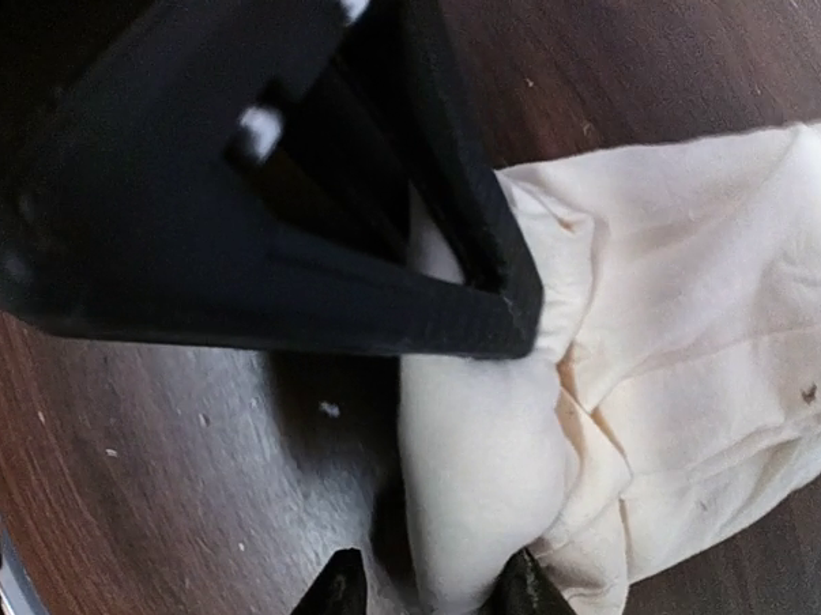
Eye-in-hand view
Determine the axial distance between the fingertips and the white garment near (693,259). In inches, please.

1.0 in

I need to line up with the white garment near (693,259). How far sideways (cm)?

5.7 cm right

